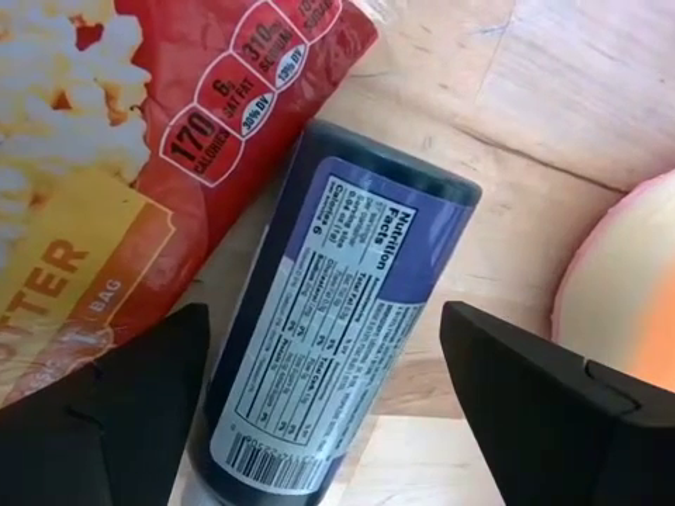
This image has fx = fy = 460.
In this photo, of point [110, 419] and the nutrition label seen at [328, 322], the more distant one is the nutrition label seen at [328, 322].
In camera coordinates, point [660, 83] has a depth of 0.122 meters.
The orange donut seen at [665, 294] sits 0.118 meters from the camera.
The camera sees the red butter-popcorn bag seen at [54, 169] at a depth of 0.072 meters.
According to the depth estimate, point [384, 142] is 0.100 meters from the camera.
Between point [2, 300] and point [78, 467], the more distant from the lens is point [2, 300].
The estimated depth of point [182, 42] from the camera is 0.072 meters.
